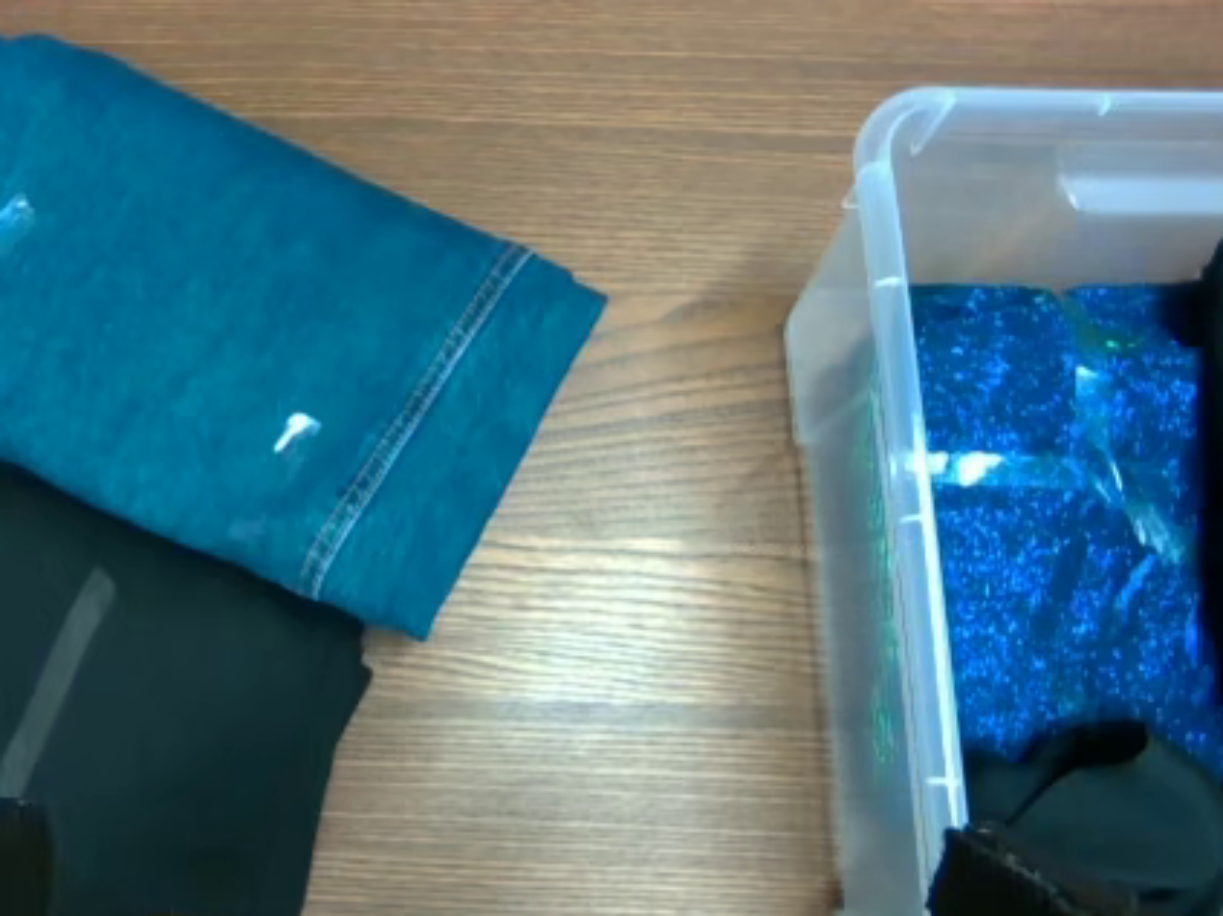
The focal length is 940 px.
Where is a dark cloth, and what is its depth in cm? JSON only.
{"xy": [1111, 804], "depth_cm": 32.9}
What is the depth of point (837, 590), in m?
0.412
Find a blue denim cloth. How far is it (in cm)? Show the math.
Location: (128, 299)
Endpoints: (81, 496), (251, 128)
Apparent span = sqrt((251 - 81)**2 + (496 - 128)**2) = 405 px
Physical span ~ 17.7 cm
Distance = focal length * physical span / apparent span = 940 * 17.7 / 405 = 41.1 cm
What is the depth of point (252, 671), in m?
0.370
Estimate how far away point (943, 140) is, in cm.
33.4
